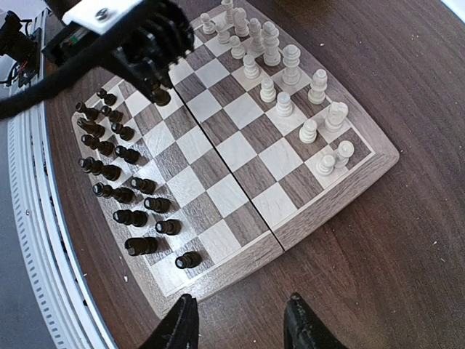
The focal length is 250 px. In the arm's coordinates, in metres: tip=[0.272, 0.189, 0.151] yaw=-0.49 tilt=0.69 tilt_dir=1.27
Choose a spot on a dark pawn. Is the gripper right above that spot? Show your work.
Dark pawn: at (89, 126)
Spot straight below the gripper: (260, 269)
Error right in the image: about -0.182 m
Error up in the image: about 0.143 m
Image right, in the arm's axes = (cos(yaw), sin(yaw)) = (cos(-0.49), sin(-0.49)) = (0.882, -0.471)
Image up, in the arm's axes = (-sin(yaw), cos(yaw)) = (0.471, 0.882)
Move = error right * image right + error up * image up = -0.182 * (0.882, -0.471) + 0.143 * (0.471, 0.882) = (-0.093, 0.212) m
Target = tip + move = (0.272, 0.189) + (-0.093, 0.212) = (0.179, 0.401) m
Length of the move = sqrt((-0.093)^2 + 0.212^2) = 0.232 m
Lined up (within 0.02 m)? 0.232 >= 0.02, so no
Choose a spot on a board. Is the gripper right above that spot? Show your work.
Board: at (231, 163)
Spot straight below the gripper: (260, 269)
Error right in the image: about -0.024 m
Error up in the image: about 0.096 m
Image right, in the arm's axes = (cos(yaw), sin(yaw)) = (cos(-0.49), sin(-0.49)) = (0.882, -0.471)
Image up, in the arm's axes = (-sin(yaw), cos(yaw)) = (0.471, 0.882)
Move = error right * image right + error up * image up = -0.024 * (0.882, -0.471) + 0.096 * (0.471, 0.882) = (0.024, 0.096) m
Target = tip + move = (0.272, 0.189) + (0.024, 0.096) = (0.296, 0.285) m
Length of the move = sqrt(0.024^2 + 0.096^2) = 0.099 m
Lined up (within 0.02 m)? 0.099 >= 0.02, so no
